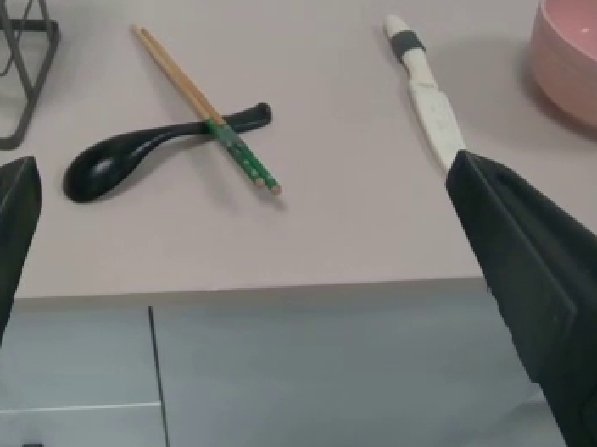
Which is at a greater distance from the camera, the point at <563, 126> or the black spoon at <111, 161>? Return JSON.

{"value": "point at <563, 126>"}

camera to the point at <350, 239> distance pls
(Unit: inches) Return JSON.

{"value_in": 13.6}

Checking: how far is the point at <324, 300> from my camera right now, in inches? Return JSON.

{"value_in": 13.2}

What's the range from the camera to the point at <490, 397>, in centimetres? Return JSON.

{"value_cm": 59.6}

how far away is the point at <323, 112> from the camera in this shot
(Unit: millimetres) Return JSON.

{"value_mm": 416}

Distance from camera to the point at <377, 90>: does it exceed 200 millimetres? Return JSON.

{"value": true}

